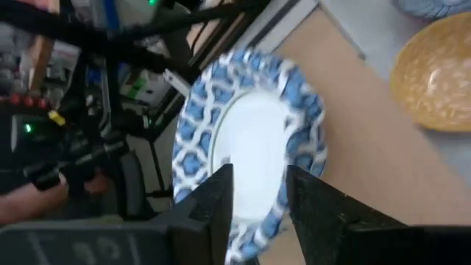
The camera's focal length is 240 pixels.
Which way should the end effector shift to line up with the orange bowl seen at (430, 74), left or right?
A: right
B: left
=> A
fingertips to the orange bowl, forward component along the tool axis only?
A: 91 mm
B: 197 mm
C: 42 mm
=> B
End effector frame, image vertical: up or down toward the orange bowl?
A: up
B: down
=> A
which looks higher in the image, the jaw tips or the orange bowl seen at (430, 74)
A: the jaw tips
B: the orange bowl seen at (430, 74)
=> B
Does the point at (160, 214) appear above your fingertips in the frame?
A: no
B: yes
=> A
